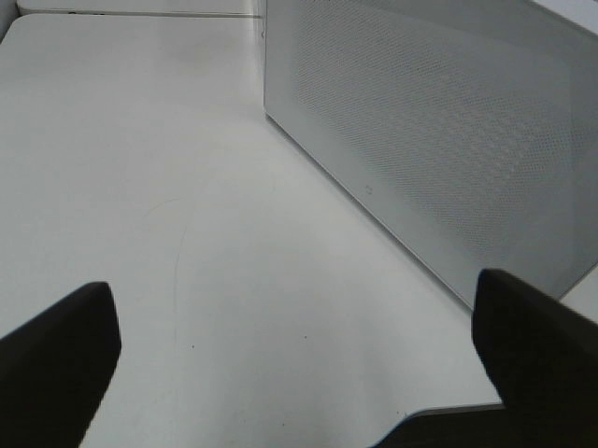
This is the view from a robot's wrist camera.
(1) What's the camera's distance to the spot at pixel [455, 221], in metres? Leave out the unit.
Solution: 0.358
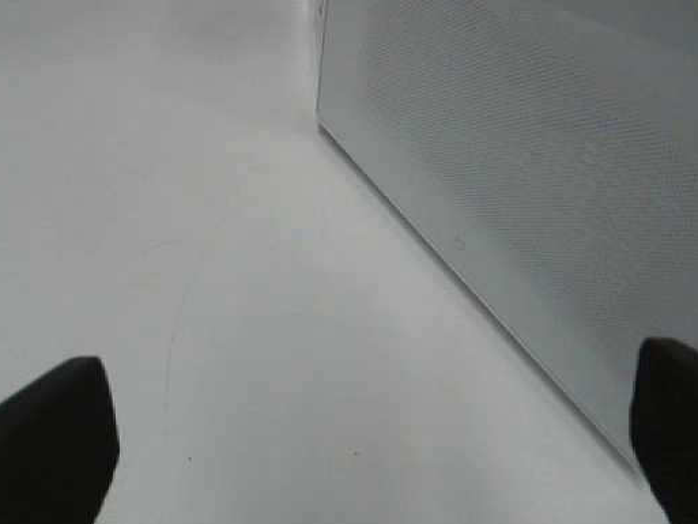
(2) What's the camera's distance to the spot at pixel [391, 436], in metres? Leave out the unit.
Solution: 0.383
